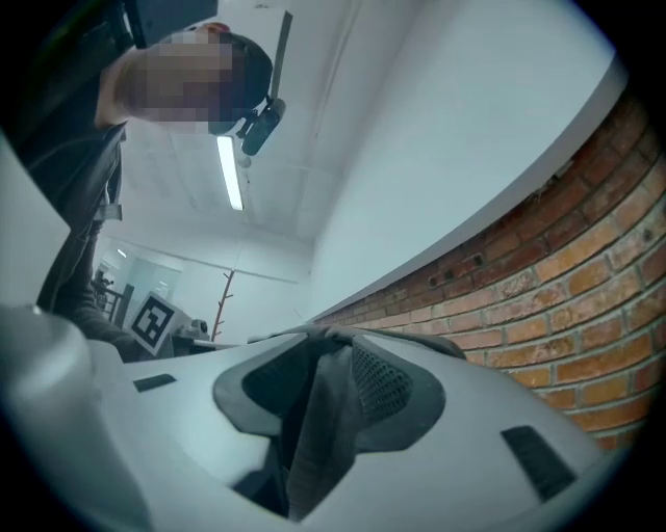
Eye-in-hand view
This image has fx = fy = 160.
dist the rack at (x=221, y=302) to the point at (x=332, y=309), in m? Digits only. 1.12
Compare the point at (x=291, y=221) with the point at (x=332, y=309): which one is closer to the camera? point at (x=332, y=309)
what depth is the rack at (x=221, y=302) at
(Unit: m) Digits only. 1.39
